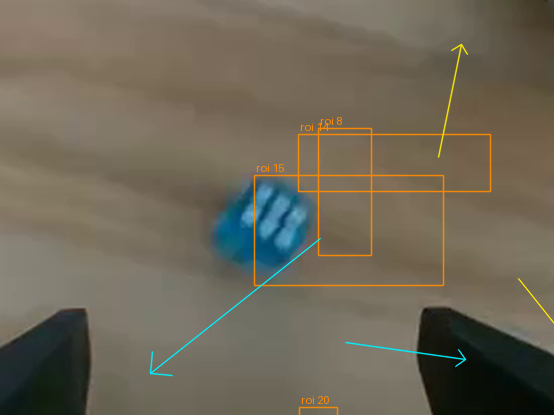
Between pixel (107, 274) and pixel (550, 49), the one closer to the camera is pixel (107, 274).
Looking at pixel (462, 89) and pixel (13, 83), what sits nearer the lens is pixel (13, 83).
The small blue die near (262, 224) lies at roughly 132 mm from the camera.
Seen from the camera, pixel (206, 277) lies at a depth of 137 mm.
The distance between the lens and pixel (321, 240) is 148 mm.
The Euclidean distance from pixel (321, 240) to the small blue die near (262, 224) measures 21 mm.
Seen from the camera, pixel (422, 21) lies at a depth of 171 mm.
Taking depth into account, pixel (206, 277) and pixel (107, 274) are 21 mm apart.
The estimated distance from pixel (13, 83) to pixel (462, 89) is 110 mm.
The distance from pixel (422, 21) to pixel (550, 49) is 40 mm.
